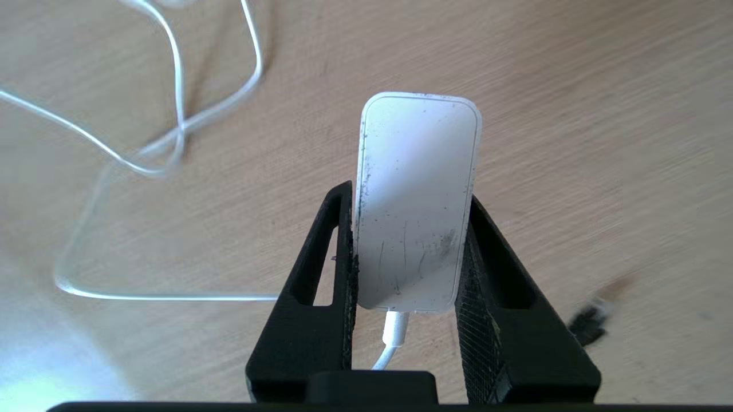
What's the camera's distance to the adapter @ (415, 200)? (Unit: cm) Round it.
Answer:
10 centimeters
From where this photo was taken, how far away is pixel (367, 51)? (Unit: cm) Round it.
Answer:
19 centimeters
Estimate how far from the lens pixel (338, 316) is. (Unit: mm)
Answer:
81 millimeters
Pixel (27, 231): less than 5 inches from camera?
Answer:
no
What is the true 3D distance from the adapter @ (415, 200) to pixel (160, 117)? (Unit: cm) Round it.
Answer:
16 centimeters
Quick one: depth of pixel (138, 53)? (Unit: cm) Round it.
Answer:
19 centimeters
